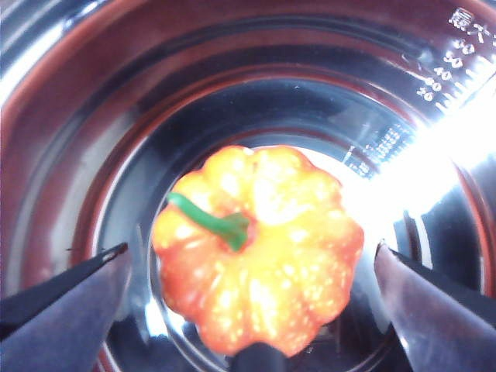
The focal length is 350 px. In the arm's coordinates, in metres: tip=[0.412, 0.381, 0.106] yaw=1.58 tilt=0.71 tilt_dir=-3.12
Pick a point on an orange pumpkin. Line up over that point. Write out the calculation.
Orange pumpkin: pixel (260, 248)
Spot straight below the gripper: (253, 252)
Offset right in the picture ~ 0.002 m
Offset up in the picture ~ -0.002 m
Picture right, in the arm's axes = (cos(yaw), sin(yaw)) = (cos(1.58), sin(1.58)) = (-0.009, 1.000)
Picture up, in the arm's axes = (-sin(yaw), cos(yaw)) = (-1.000, -0.009)
Move = offset right * picture right + offset up * picture up = 0.002 * (-0.009, 1.000) + (-0.002) * (-1.000, -0.009) = (0.002, 0.002) m
Goal = tip + move = (0.412, 0.381) + (0.002, 0.002) = (0.414, 0.383) m
Distance to move = sqrt(0.002**2 + 0.002**2) = 0.003 m
Already lined up (within 0.02 m)? 0.003 < 0.02, so yes
